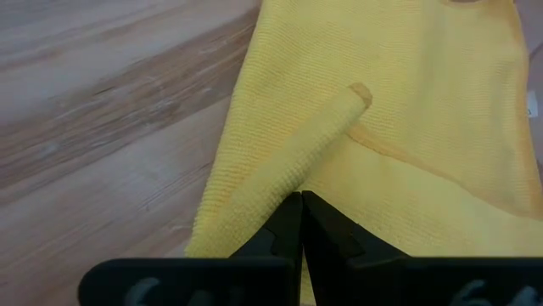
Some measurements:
[request] Not the pixel distance, the real one: how far is the spot at x=109, y=178 from the spot at x=467, y=111 in centimetres? Round it.
[reply] It comes to 20cm.
[request] Depth of the spot at x=109, y=178 from the viewer in centimetres? Round it.
[reply] I'd say 10cm.
[request] Looking at this photo, what's the depth of the spot at x=100, y=213 in centimetres? Round it.
[reply] 10cm.
[request] Tell me the distance from the viewpoint to the spot at x=264, y=240. [centimetres] Round it.
[reply] I'd say 7cm.
[request] distance camera the spot at x=221, y=24
[centimetres] Round it.
[reply] The spot at x=221, y=24 sits about 14cm away.
[request] Is the spot at x=416, y=144 farther from the camera than the spot at x=23, y=62, or is it the other way around?
[reply] The spot at x=416, y=144, I'd say.
[request] Estimate the distance between the camera and the spot at x=467, y=111. [centimetres] Round it.
[reply] It's about 17cm away.
